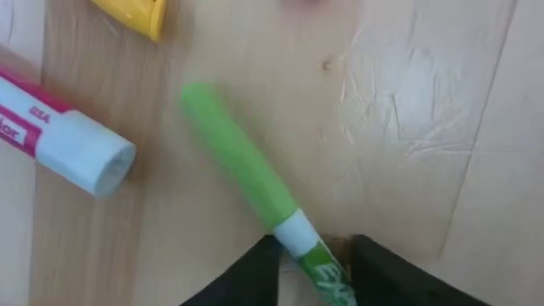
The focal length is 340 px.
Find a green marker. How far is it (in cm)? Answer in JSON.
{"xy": [238, 155], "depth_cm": 8.9}
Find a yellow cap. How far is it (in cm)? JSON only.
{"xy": [134, 17], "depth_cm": 8.2}
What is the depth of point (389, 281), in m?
0.074
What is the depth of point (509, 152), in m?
0.094
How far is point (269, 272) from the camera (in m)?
0.081
